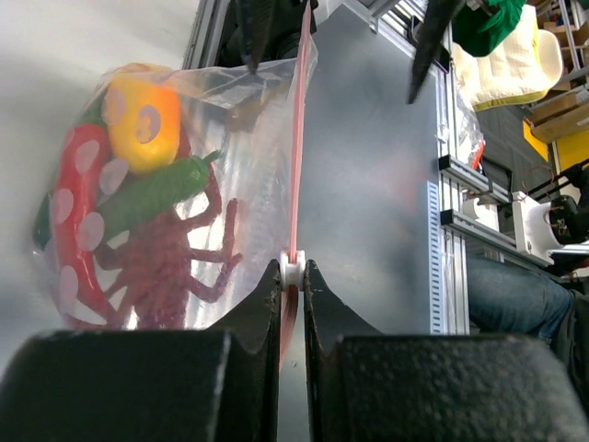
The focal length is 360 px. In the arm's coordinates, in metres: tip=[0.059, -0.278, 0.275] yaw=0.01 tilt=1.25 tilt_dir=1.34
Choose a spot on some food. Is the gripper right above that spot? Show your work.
Food: at (148, 197)
Spot straight below the gripper: (177, 295)
Offset right in the picture ≈ -0.029 m
Offset up in the picture ≈ 0.072 m
Picture right, in the arm's axes = (cos(yaw), sin(yaw)) = (cos(0.01), sin(0.01)) = (1.000, 0.010)
Picture up, in the arm's axes = (-sin(yaw), cos(yaw)) = (-0.010, 1.000)
Move = offset right × picture right + offset up × picture up = -0.029 × (1.000, 0.010) + 0.072 × (-0.010, 1.000) = (-0.030, 0.072) m
Target = tip + move = (0.059, -0.278) + (-0.030, 0.072) = (0.029, -0.206) m
Length of the move = √((-0.030)² + 0.072²) = 0.078 m
Lined up (within 0.02 m)? 0.078 ≥ 0.02, so no
